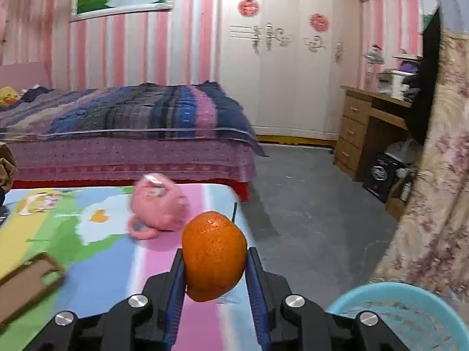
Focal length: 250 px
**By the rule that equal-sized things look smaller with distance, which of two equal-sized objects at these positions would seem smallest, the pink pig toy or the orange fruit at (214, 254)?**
the pink pig toy

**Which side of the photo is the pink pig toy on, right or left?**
left

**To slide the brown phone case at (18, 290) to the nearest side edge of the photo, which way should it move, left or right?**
left

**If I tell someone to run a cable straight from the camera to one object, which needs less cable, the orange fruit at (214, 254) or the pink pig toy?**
the orange fruit

